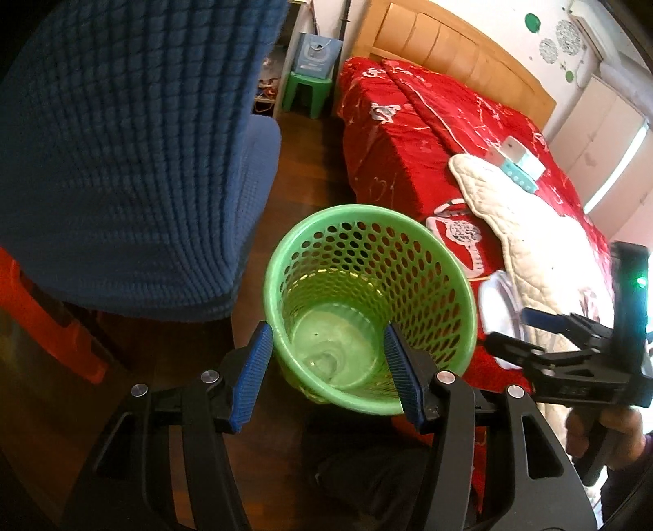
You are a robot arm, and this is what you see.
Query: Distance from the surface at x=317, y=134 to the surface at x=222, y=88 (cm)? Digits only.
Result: 141.2
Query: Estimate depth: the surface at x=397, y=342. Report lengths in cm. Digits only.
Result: 10.0
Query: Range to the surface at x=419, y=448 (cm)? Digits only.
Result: 24.3
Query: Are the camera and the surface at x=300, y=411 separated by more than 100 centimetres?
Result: no
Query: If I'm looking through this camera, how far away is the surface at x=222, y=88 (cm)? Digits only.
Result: 7.0
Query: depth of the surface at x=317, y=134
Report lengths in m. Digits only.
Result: 1.309
